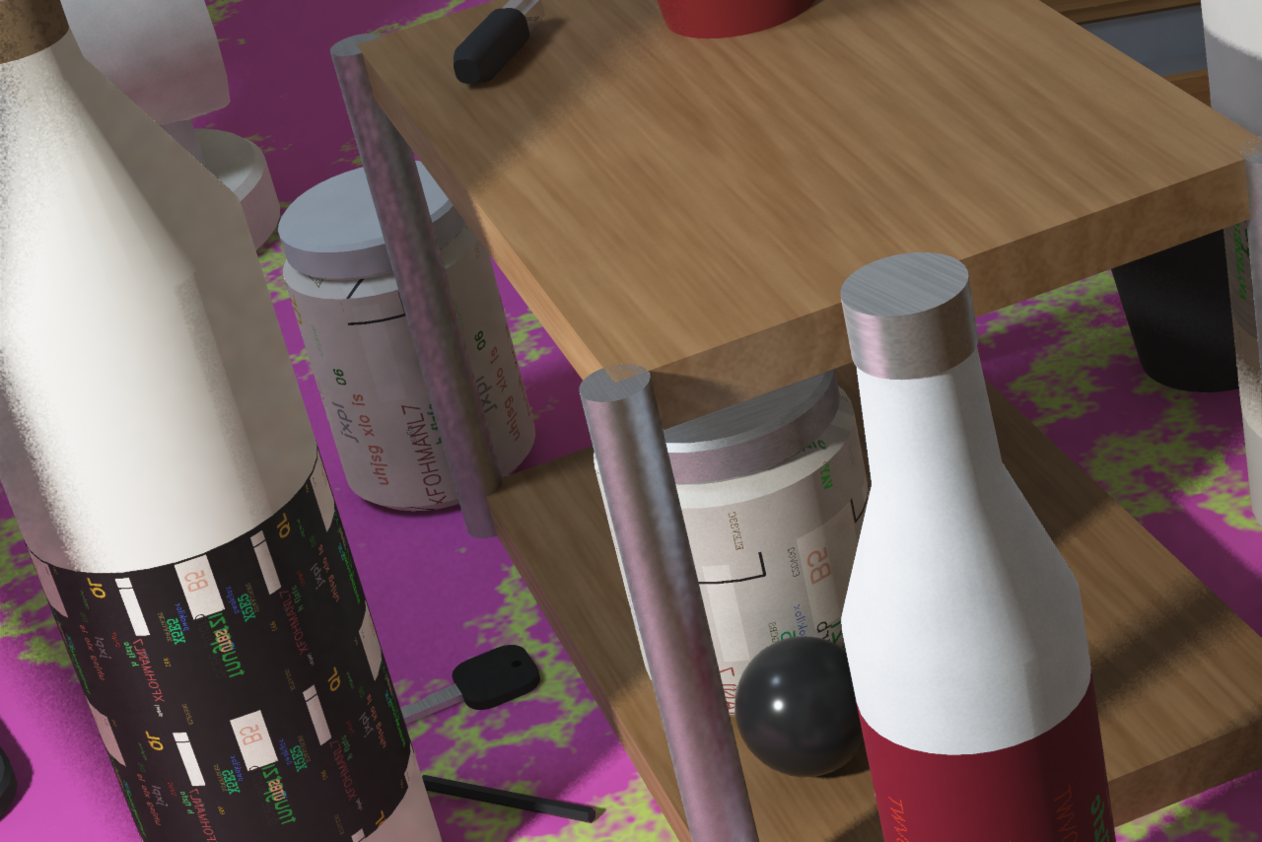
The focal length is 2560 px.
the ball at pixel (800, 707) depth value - 0.762 metres
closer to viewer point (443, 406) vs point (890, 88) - Point (890, 88)
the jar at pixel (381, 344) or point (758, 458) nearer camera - Point (758, 458)
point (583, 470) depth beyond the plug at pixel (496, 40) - 0.141 metres
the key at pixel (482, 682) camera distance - 0.891 metres
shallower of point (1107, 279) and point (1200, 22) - Point (1107, 279)
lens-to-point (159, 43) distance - 1.176 metres
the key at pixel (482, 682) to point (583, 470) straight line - 0.113 metres
